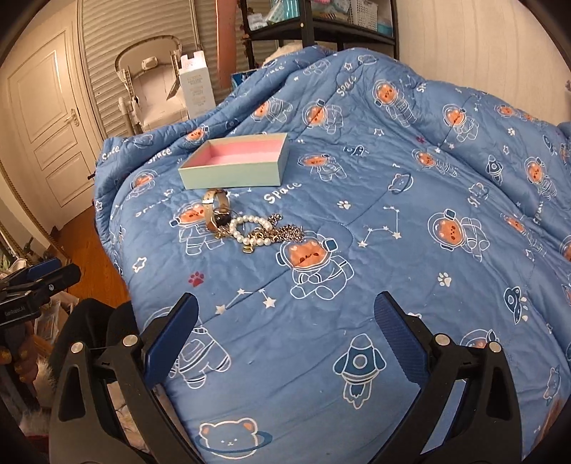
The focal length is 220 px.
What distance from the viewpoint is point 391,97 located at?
42.4 cm

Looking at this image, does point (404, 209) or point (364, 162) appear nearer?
point (404, 209)

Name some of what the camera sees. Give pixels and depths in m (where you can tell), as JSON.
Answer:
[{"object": "pearl bracelet", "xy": [250, 228]}, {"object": "open mint box", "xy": [232, 175], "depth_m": 0.377}, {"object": "watch", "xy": [216, 211], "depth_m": 0.307}]

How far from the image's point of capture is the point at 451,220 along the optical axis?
276 mm

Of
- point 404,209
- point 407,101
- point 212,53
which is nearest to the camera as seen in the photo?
point 404,209

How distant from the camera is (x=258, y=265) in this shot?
26.3 cm

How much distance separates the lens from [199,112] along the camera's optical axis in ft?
2.39

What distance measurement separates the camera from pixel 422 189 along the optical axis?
32.3 centimetres

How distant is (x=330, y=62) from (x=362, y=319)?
594mm

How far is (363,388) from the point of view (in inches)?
5.73

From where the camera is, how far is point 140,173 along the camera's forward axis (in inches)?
17.75

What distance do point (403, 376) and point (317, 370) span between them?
0.271 feet

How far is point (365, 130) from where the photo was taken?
48.1 cm

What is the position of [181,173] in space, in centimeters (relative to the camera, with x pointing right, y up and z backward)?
(-20.2, 11.1, -38.4)

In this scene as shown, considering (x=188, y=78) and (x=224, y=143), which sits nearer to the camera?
(x=224, y=143)

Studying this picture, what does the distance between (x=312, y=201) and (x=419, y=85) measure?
1.583 ft

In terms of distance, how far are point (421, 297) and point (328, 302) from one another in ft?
0.36

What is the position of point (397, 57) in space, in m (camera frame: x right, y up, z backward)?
(0.720, 1.108, -0.934)
